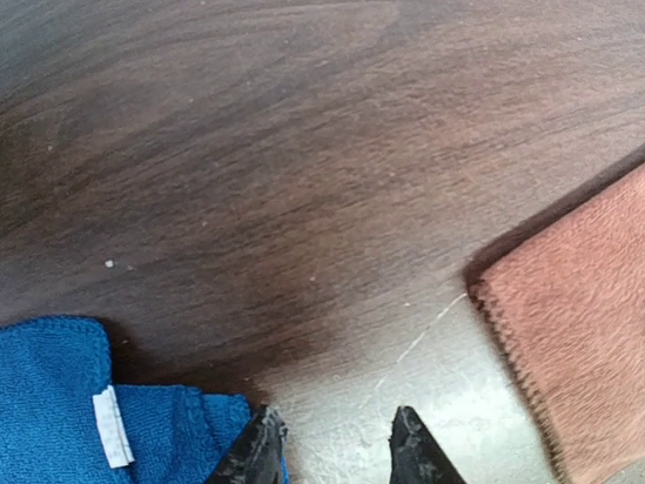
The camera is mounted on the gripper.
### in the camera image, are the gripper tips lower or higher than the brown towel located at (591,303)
Lower.

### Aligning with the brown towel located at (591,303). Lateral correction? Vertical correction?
Right by 0.105 m, then up by 0.000 m.

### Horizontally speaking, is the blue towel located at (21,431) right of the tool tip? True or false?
False.

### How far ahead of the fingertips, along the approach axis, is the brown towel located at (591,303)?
0.047 m.

